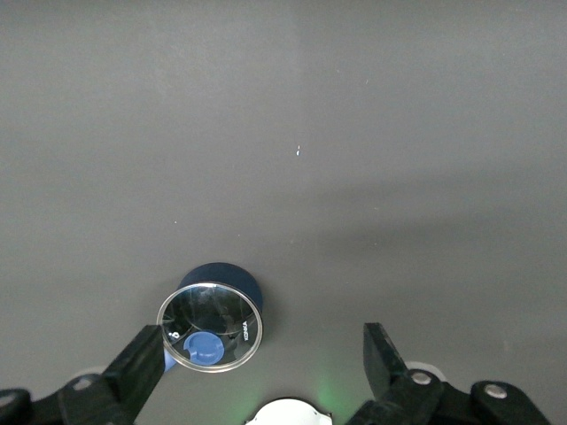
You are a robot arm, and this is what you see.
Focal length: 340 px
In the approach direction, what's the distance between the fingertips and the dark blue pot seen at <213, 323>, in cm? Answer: 36.8 cm
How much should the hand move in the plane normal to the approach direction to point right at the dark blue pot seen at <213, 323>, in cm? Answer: left 10.7 cm / down 14.1 cm
